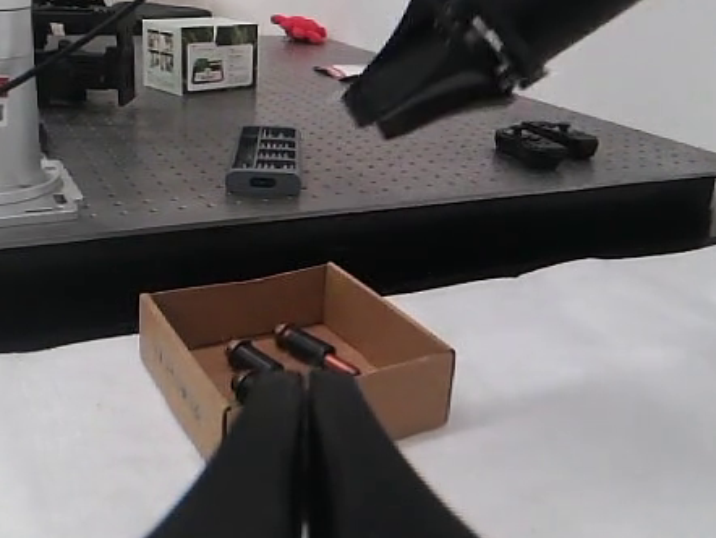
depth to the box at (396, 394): 46 cm
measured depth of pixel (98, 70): 91 cm
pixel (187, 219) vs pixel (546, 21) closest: pixel (546, 21)
